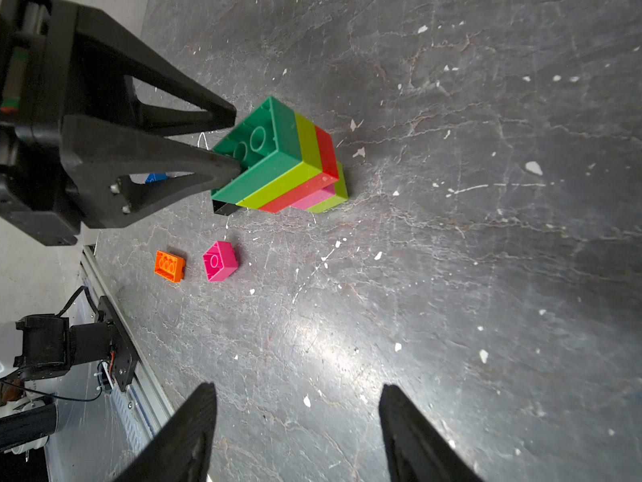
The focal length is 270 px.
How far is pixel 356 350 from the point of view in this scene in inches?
8.42

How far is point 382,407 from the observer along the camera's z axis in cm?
9.4

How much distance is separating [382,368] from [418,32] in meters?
0.234

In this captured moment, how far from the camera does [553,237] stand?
15.7 cm

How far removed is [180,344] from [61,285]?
1.788ft

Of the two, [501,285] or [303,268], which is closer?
[501,285]

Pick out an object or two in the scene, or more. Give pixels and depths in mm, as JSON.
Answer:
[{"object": "green block", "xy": [288, 167], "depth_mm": 158}]

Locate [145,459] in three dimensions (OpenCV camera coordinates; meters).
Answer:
(-0.040, 0.047, 0.059)

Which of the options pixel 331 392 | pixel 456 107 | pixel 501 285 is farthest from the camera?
pixel 331 392

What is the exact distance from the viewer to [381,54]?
0.223 meters

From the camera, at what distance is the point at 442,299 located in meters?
0.184

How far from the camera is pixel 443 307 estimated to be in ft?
0.600

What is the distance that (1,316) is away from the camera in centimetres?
57.1

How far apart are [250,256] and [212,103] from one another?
0.543 feet

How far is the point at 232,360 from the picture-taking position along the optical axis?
0.294 meters

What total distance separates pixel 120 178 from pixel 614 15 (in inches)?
10.36

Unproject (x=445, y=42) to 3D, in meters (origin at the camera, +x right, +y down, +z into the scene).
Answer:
(0.086, -0.129, 0.196)

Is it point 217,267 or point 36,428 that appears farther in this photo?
point 36,428
